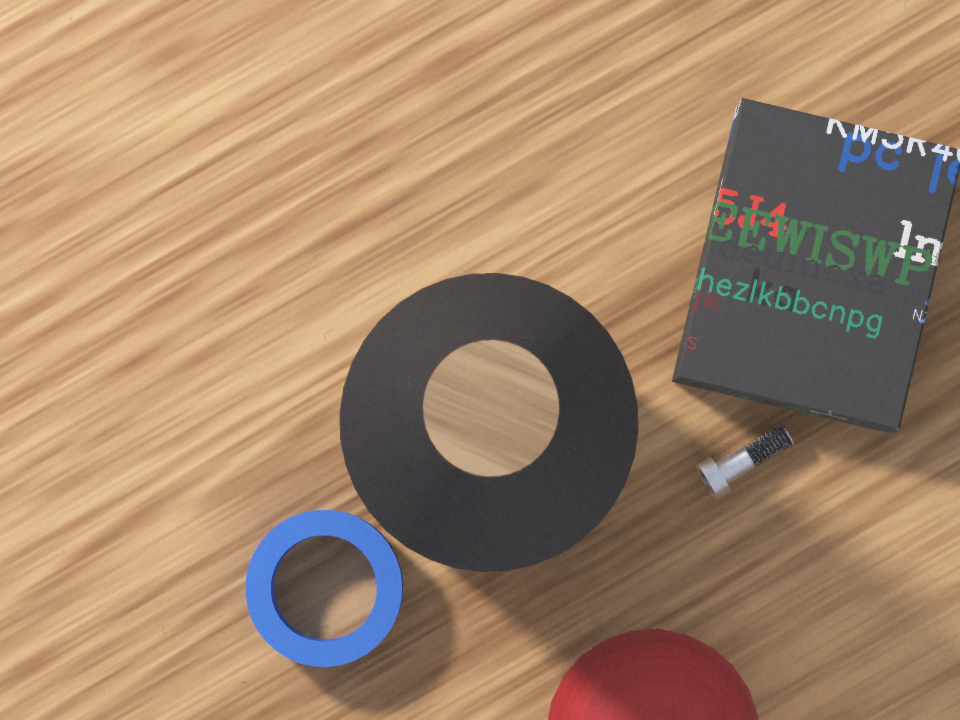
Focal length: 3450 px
estimated 3D distance, the bolt seen at column 741, row 461 to the bottle seen at column 488, row 422 = 0.301 m
nearer to lens (the bolt seen at column 741, row 461 / the bottle seen at column 488, row 422) = the bottle
excess range of the spot at pixel column 775, row 437 relative to the spot at pixel column 558, row 383 = 0.222 m
the spot at pixel column 166, row 376 to the box seen at column 818, row 266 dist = 0.202 m
the box seen at column 818, row 266 camera range = 1.037 m
the spot at pixel column 640, row 397 depth estimate = 1.062 m
the spot at pixel column 618, row 546 observed depth = 1.060 m
Distance (the spot at pixel column 914, row 690, the spot at pixel column 558, row 383) = 0.272 m
